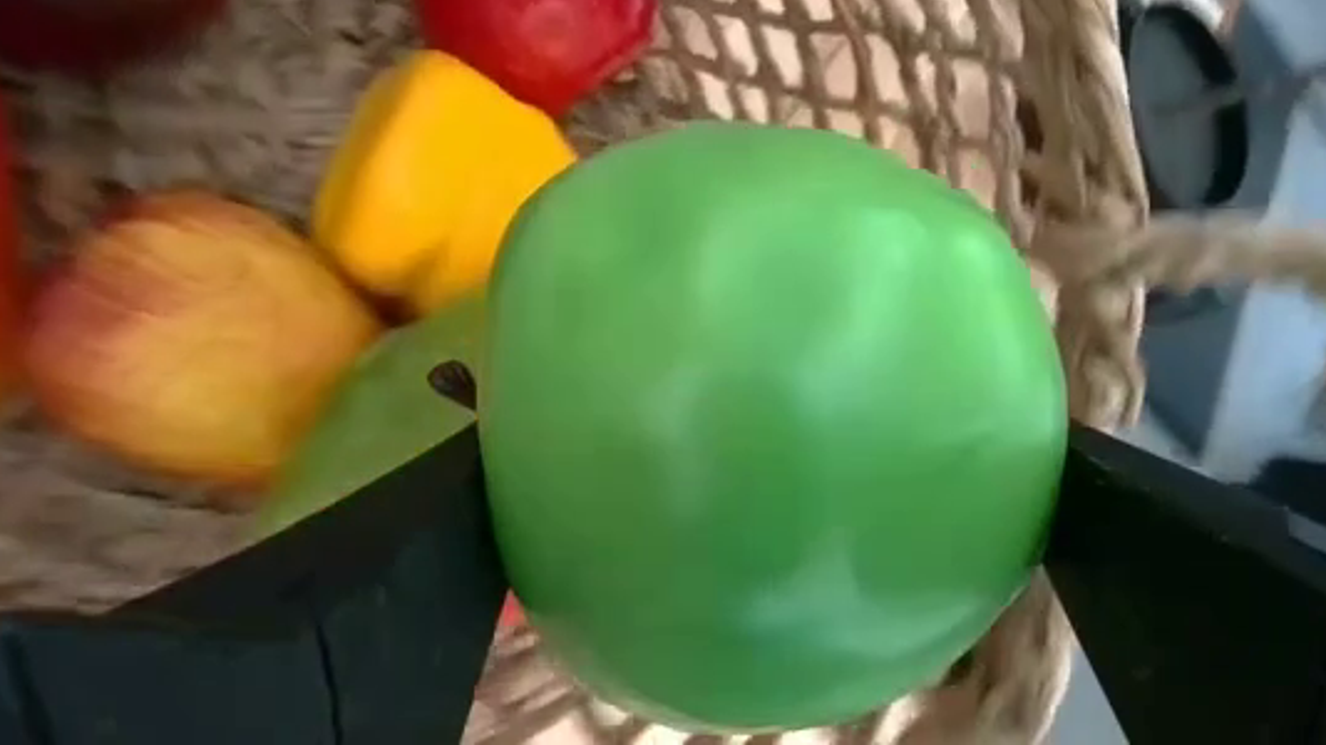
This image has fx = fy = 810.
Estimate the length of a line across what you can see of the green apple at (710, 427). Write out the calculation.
Physical size ≈ 6.4 cm
Endpoints: (482, 427), (1064, 427)
Size in the image = 1064 − 482 = 582 px
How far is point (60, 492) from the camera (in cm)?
23.8
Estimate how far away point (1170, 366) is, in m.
2.092
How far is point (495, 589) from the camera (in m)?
0.092
